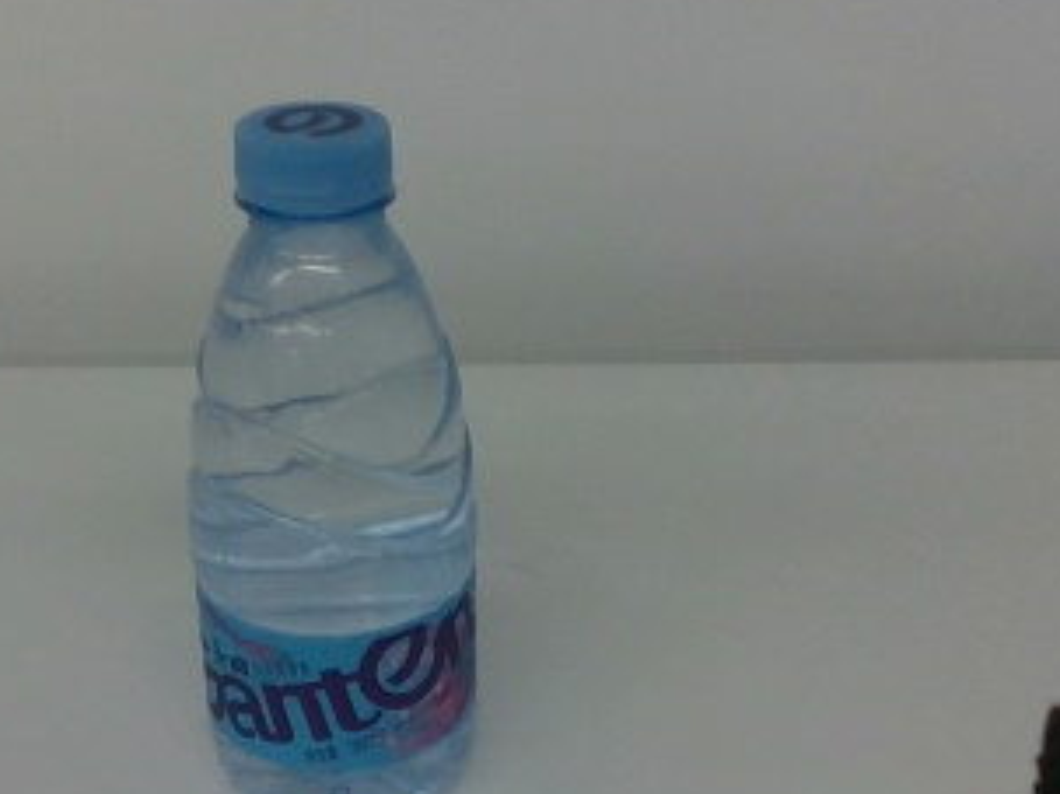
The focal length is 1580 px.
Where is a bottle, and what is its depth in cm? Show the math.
Position in the image: (334, 529)
Edges: (194, 466), (470, 466)
Apparent size = 470 − 194 = 276 px
Actual size ≈ 5.8 cm
Distance = focal length × actual size ÷ apparent size = 1580 × 5.8 ÷ 276 = 33.2 cm
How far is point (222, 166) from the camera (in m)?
0.594
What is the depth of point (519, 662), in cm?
42.7
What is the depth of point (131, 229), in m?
0.606
